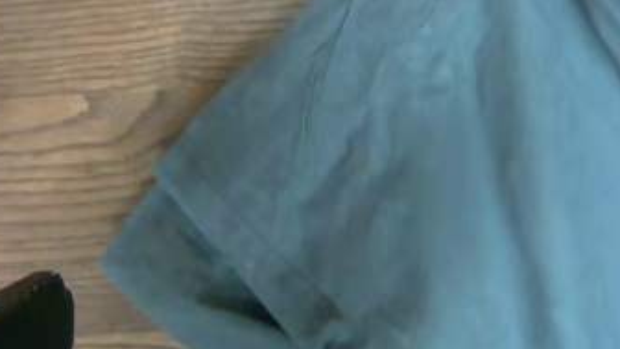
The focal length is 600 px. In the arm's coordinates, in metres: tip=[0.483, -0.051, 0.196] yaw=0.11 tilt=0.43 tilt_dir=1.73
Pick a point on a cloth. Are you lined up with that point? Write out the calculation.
Cloth: at (561, 120)
Where the gripper would land: (365, 153)
Gap right in the picture ~ 0.096 m
Gap up in the picture ~ 0.018 m
Picture right, in the arm's axes = (cos(yaw), sin(yaw)) = (cos(0.11), sin(0.11)) = (0.994, 0.110)
Picture up, in the arm's axes = (-sin(yaw), cos(yaw)) = (-0.110, 0.994)
Move = gap right * picture right + gap up * picture up = 0.096 * (0.994, 0.110) + 0.018 * (-0.110, 0.994) = (0.093, 0.028) m
Goal = tip + move = (0.483, -0.051) + (0.093, 0.028) = (0.576, -0.023) m
Length of the move = sqrt(0.093**2 + 0.028**2) = 0.097 m
Lined up (within 0.02 m)? 0.097 >= 0.02, so no
